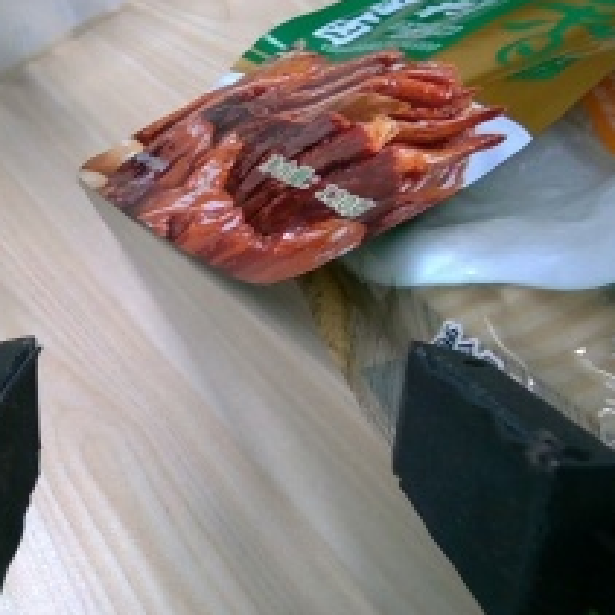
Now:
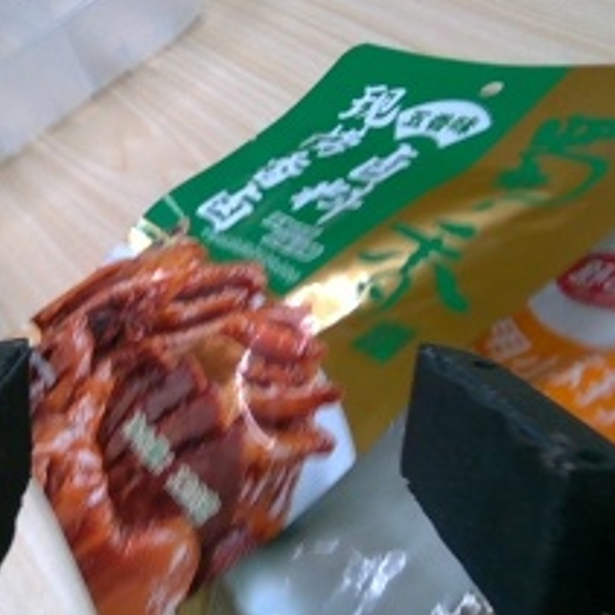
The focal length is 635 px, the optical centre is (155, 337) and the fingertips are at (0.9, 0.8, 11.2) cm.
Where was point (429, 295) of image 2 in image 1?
[584, 42]
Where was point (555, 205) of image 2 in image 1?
out of view
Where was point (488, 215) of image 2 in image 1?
out of view
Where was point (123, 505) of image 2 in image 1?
[265, 221]
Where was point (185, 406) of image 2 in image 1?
[328, 141]
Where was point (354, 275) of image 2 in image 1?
[499, 40]
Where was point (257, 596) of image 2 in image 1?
[426, 262]
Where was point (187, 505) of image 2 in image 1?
[340, 208]
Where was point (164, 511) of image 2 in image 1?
[312, 218]
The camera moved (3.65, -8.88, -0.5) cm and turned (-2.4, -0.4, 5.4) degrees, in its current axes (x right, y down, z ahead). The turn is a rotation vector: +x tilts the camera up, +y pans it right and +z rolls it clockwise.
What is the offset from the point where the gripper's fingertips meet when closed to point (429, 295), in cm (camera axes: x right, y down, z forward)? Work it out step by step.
Same point in image 1: (584, 42)
Lens distortion: small
Corrected for the turn = (584, 42) rotated by (2.4, 0.4, -5.4) degrees = (568, -33)
Shift in y = -33 - 295 = -328 px
Pixels from centre = -33 - 337 = -370 px
Depth = (focal length * move down - pixels from centre * move ahead) / shift = (635 * (-8.88) - (-370) * (-0.5)) / (-328) = (-5638.8 - 185) / (-328) = -5823.8 / (-328) = 17.8 cm
Right of the camera = (x - centre x) * depth / focal length = (429 - 155) * 17.8 / 635 = 7.7 cm
Down from the camera = (y - centre y) * depth / focal length = (295 - 337) * 17.8 / 635 = -1.2 cm
Offset = (right, down, depth) - fingertips = (7.7, -1.2, 17.8) - (0.9, 0.8, 11.2) = (6.8, -2.0, 6.6) cm
Between the fingers? no
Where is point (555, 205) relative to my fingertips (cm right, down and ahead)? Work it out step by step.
Same point in image 1: out of view, so can't triangulate
Depth ≈ 18.0 cm
Right of the camera ≈ 11.5 cm
Down from the camera ≈ -3.8 cm
Offset = (right, down, depth) - fingertips = (11.5, -3.8, 18.0) - (0.9, 0.8, 11.2) = (10.6, -4.6, 6.8) cm
Between the fingers? no
